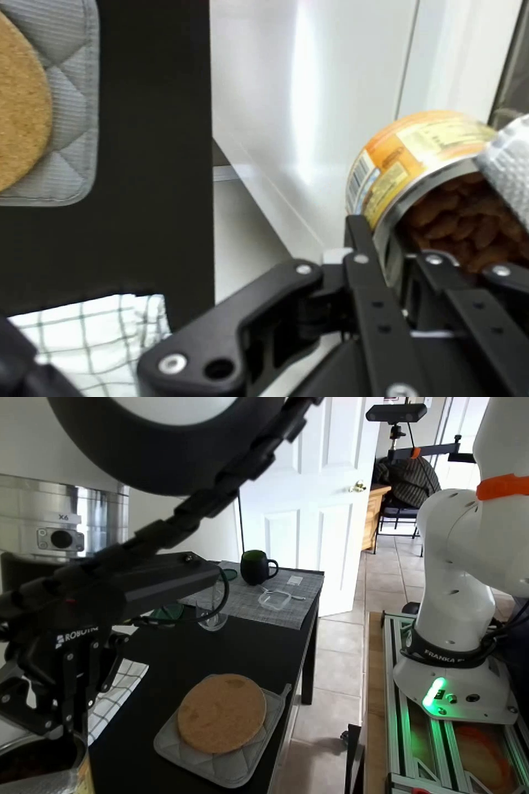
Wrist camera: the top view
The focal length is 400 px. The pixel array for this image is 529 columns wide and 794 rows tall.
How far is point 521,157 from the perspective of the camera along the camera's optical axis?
0.124 m

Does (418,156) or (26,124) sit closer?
(418,156)

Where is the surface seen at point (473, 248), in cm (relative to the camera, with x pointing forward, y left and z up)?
(16.6, -9.0, -2.1)

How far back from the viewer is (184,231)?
1.503 feet

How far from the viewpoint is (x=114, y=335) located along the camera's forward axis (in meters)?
0.453

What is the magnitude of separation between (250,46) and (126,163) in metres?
0.365

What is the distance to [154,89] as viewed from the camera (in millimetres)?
386

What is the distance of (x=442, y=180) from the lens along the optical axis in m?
0.138

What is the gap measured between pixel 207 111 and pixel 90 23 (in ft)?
0.396

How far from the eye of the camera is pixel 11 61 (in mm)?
332

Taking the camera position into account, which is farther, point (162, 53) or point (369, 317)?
point (162, 53)

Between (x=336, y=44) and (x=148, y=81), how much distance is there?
18.5 cm

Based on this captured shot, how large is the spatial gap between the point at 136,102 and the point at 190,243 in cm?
16.6

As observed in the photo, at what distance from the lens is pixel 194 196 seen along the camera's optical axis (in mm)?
445

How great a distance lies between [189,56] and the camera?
384mm

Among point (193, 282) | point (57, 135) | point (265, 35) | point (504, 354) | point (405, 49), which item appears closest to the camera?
point (504, 354)

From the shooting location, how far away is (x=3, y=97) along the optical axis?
1.114ft

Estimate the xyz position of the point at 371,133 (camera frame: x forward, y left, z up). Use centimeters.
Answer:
(35.8, -9.7, 5.8)

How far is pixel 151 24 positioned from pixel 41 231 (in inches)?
8.77

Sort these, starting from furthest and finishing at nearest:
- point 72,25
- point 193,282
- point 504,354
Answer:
point 193,282 → point 72,25 → point 504,354

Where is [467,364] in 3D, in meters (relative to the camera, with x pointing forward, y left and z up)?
(0.083, -0.043, -0.036)

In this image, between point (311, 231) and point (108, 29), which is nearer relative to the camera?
point (108, 29)

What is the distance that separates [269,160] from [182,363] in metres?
0.576
